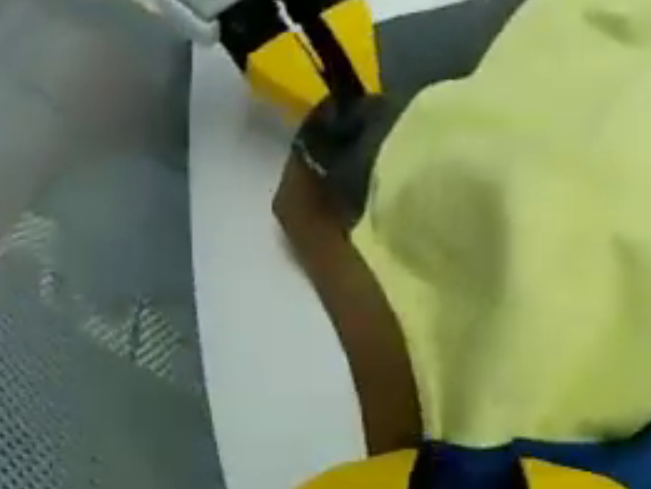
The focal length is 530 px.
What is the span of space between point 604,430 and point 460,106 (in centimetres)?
11.6

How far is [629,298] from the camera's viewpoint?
11.3 centimetres

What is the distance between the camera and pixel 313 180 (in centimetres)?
20.0

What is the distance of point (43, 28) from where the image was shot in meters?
0.269

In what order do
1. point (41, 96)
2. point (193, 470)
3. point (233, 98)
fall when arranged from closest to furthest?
point (193, 470), point (41, 96), point (233, 98)

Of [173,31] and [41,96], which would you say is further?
[173,31]

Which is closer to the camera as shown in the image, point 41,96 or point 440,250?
point 440,250

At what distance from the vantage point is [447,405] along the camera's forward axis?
0.127 metres

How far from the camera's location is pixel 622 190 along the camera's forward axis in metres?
0.122

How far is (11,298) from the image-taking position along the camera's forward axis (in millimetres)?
171

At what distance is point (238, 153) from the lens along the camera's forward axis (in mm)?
258

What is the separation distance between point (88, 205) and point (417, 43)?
0.561ft

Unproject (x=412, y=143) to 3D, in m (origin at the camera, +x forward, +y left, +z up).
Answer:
(0.172, -0.029, 0.034)

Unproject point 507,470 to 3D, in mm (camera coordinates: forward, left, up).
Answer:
(109, -39, -53)

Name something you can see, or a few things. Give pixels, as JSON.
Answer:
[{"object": "garment", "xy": [632, 168]}]

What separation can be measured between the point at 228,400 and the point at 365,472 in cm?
8.2

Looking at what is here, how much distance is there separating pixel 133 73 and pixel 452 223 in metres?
0.256

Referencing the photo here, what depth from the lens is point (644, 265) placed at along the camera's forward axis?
112 millimetres
